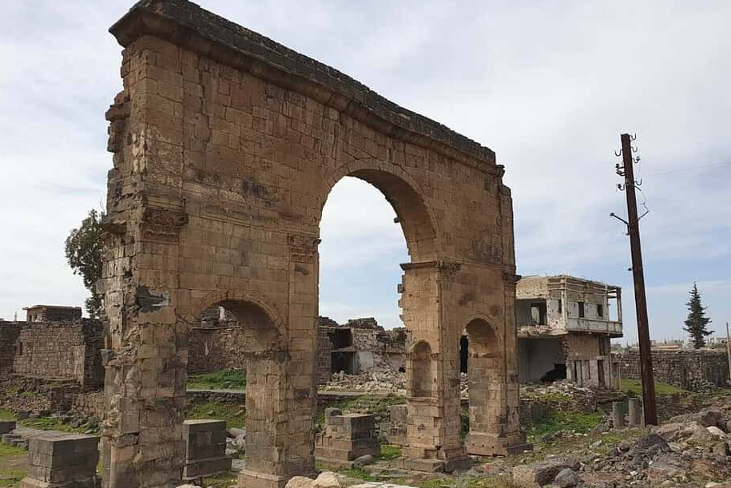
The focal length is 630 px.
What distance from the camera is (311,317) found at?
1092 cm

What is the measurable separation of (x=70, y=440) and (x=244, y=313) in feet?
13.3

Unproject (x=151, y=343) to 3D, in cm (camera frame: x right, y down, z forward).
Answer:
(-292, 136, 859)

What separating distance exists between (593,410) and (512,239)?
10.4 meters

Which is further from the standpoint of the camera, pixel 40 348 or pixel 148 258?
pixel 40 348

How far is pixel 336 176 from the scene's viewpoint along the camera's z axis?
11.8 meters

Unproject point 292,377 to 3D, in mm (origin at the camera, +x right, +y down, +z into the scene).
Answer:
(-1210, 2196, 10355)

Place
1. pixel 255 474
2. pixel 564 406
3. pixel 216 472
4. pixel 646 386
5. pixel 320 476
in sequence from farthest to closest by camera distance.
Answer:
pixel 564 406 > pixel 646 386 > pixel 216 472 > pixel 255 474 > pixel 320 476

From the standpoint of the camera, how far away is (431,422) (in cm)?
1318

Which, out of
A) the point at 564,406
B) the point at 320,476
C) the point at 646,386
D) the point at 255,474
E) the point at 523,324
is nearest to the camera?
the point at 320,476

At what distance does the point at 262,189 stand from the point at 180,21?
2.80 meters

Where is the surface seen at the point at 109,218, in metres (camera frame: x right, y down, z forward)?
(-3.64, -0.36, 8.97)

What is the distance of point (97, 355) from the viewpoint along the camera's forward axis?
22632 mm

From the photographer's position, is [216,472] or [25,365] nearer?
[216,472]

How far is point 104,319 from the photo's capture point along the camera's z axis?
8.88 meters

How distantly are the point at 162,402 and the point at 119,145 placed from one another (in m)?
3.71

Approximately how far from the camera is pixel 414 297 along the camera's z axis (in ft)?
46.0

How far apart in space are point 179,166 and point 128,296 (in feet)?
6.55

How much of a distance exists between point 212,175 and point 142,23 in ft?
7.57

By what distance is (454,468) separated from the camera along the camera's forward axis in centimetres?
1289

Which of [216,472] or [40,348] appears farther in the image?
[40,348]

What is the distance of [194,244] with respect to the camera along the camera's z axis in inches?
365

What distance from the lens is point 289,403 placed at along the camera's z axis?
10.3 meters
